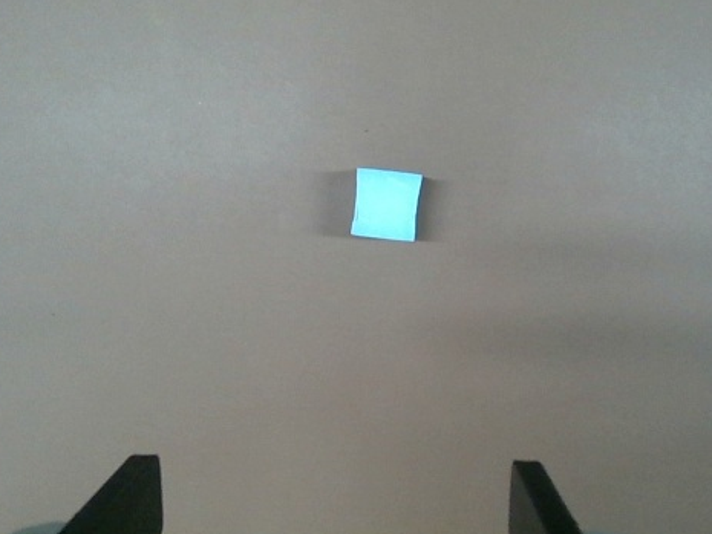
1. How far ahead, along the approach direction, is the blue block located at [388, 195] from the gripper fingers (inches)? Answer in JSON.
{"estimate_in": 16.0}
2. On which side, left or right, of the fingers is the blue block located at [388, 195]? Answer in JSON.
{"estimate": "right"}
